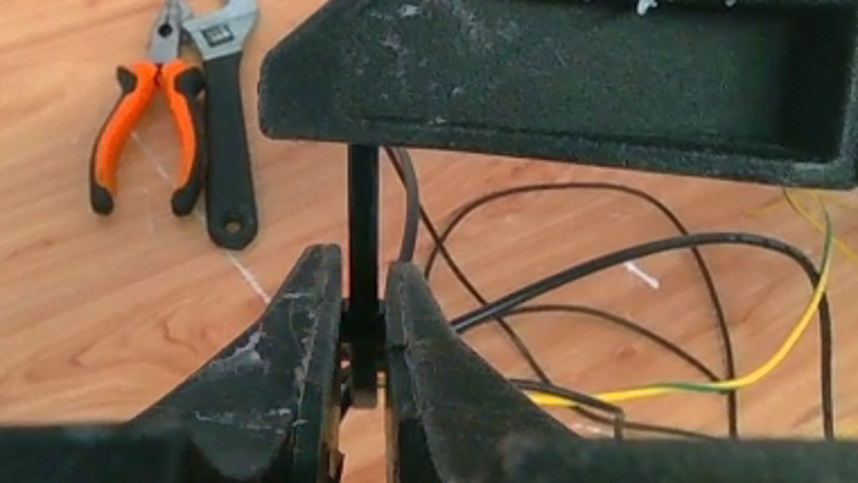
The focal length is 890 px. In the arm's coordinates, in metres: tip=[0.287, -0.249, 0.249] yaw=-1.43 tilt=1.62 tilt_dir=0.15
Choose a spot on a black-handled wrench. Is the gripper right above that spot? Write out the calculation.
Black-handled wrench: at (217, 32)
Going straight down, the gripper lands at: (359, 275)
Error right in the image ~ -0.086 m
Error up in the image ~ 0.317 m
Image right, in the arm's axes = (cos(yaw), sin(yaw)) = (cos(-1.43), sin(-1.43)) = (0.140, -0.990)
Image up, in the arm's axes = (-sin(yaw), cos(yaw)) = (0.990, 0.140)
Move = error right * image right + error up * image up = -0.086 * (0.140, -0.990) + 0.317 * (0.990, 0.140) = (0.302, 0.130) m
Target = tip + move = (0.287, -0.249) + (0.302, 0.130) = (0.589, -0.119) m
Length of the move = sqrt(0.302**2 + 0.130**2) = 0.329 m
Lined up (within 0.02 m)? 0.329 >= 0.02, so no
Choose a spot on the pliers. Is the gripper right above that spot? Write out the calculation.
Pliers: at (161, 73)
Going straight down, the gripper lands at: (359, 275)
Error right in the image ~ -0.112 m
Error up in the image ~ 0.274 m
Image right, in the arm's axes = (cos(yaw), sin(yaw)) = (cos(-1.43), sin(-1.43)) = (0.140, -0.990)
Image up, in the arm's axes = (-sin(yaw), cos(yaw)) = (0.990, 0.140)
Move = error right * image right + error up * image up = -0.112 * (0.140, -0.990) + 0.274 * (0.990, 0.140) = (0.256, 0.149) m
Target = tip + move = (0.287, -0.249) + (0.256, 0.149) = (0.543, -0.100) m
Length of the move = sqrt(0.256**2 + 0.149**2) = 0.296 m
Lined up (within 0.02 m)? 0.296 >= 0.02, so no
